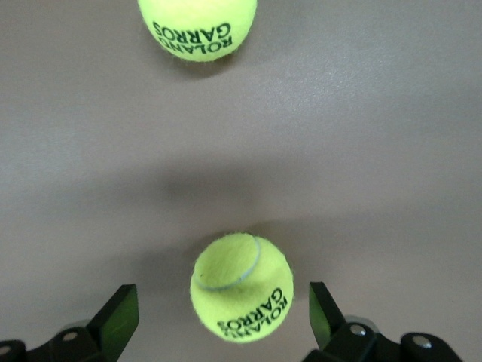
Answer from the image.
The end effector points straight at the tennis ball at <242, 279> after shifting 10 millimetres to the right and 5 millimetres up.
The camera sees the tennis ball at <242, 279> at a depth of 165 millimetres.
